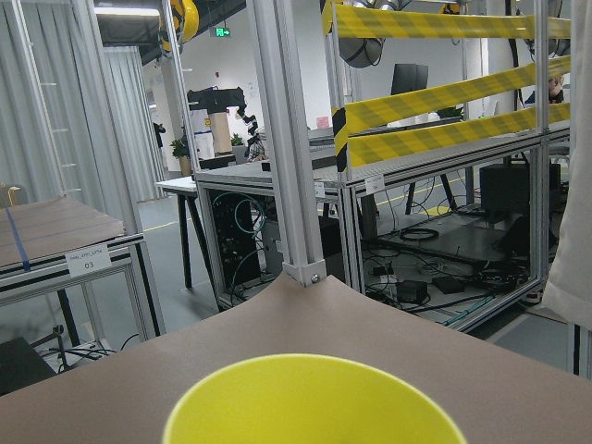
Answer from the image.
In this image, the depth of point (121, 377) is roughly 32.8 centimeters.
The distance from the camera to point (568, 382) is 25.4 centimeters.
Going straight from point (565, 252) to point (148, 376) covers 75.0 centimeters.
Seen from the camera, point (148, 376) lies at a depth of 32.4 centimeters.
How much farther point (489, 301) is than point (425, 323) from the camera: 159.2 centimeters.
